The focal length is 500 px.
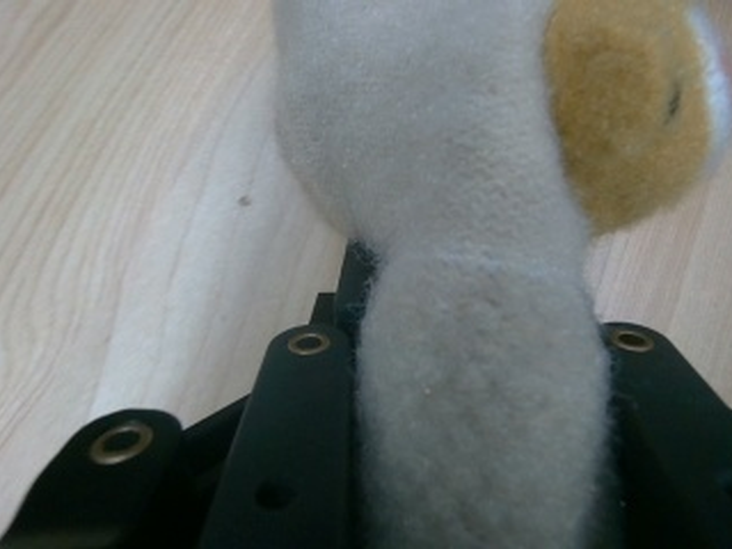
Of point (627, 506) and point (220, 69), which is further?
point (220, 69)

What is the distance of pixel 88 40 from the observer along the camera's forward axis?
0.641 feet

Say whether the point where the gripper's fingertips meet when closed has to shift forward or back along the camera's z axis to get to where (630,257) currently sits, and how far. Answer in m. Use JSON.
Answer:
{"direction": "forward", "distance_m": 0.057}

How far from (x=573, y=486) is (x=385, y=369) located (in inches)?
1.14

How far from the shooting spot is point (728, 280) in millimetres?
166

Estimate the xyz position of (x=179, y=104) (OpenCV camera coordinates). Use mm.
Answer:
(-68, -63, 188)

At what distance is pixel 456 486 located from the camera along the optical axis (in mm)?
62

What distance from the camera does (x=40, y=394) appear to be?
163 mm

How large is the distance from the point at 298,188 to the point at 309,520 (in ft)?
0.462

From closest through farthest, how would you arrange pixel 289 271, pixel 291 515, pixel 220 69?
pixel 291 515
pixel 289 271
pixel 220 69

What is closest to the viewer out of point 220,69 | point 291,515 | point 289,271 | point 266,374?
point 291,515

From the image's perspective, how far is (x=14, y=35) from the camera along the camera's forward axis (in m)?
0.196

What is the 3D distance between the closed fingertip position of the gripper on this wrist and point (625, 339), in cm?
4.0

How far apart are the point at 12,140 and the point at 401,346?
0.182m

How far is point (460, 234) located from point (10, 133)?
7.31 inches

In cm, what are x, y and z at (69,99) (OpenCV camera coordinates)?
(-10.7, -6.4, 18.9)

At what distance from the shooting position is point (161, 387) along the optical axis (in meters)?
0.162

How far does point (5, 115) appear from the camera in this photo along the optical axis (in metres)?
0.188

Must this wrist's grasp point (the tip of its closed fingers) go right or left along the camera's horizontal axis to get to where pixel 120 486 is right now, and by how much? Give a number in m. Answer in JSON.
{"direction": "left", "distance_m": 0.047}

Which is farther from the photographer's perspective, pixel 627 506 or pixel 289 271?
pixel 289 271

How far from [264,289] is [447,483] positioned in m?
0.117

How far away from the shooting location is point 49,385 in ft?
0.535

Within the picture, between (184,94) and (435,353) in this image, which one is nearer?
(435,353)

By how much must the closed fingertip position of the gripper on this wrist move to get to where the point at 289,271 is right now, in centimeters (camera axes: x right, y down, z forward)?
(-4.5, -0.9, 5.8)

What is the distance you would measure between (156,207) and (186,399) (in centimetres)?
6.7

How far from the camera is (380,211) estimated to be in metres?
0.084

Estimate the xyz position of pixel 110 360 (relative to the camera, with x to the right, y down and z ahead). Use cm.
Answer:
(-8.1, 2.7, 16.5)
